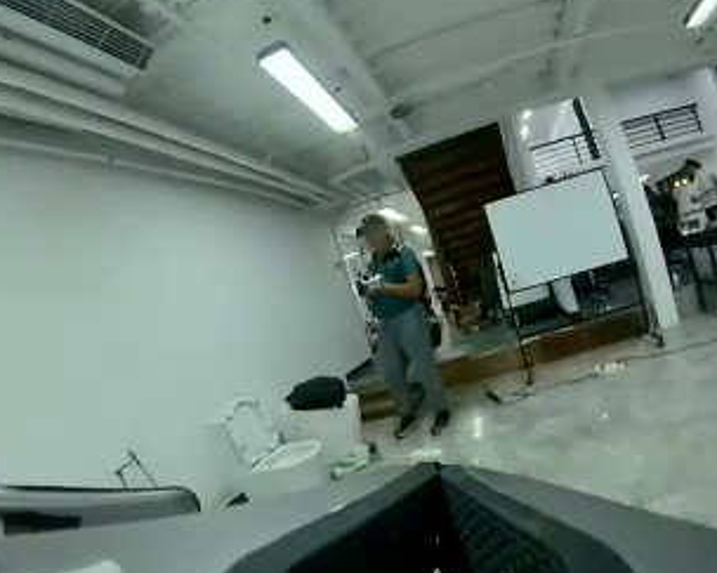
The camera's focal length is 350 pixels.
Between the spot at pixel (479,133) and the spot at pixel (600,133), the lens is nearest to the spot at pixel (600,133).
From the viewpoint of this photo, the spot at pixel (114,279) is 2.0 metres away.
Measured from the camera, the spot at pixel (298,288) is 3.9 metres away.
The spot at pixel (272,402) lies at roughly 3.0 metres from the camera.
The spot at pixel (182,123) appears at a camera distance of 2.5 metres.
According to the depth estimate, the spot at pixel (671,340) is 2.2 metres from the camera.
